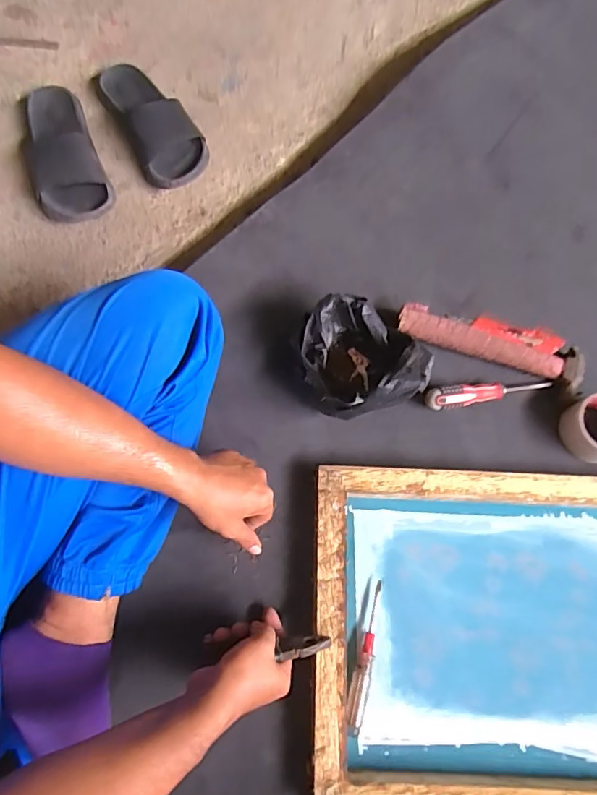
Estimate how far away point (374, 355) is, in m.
0.596
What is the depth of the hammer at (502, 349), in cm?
71.1
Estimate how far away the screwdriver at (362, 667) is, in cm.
58.8
